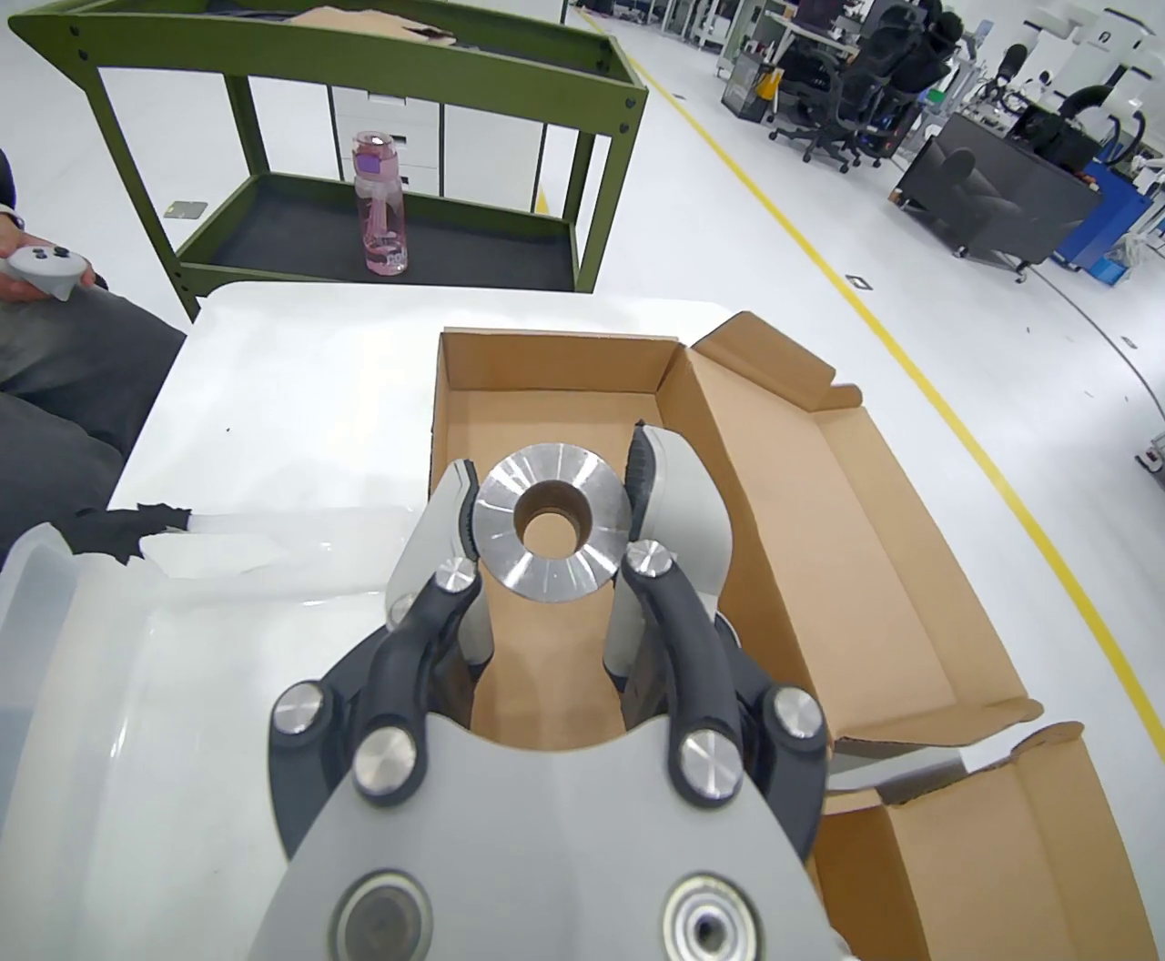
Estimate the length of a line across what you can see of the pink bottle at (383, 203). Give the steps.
True size ≈ 7.6 cm
Edges: (358, 207), (404, 200)
Apparent size = √((404 - 358)² + (207 - 200)²) = 47 px
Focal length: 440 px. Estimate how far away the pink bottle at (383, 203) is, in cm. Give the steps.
Depth = focal length · true size / apparent size = 440 · 7.6 / 47 = 71.1 cm
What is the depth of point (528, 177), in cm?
175.8
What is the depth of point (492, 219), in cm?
91.7
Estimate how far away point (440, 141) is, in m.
1.587
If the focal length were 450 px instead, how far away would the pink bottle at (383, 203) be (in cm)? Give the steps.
Depth = focal length · true size / apparent size = 450 · 7.6 / 47 = 72.8 cm
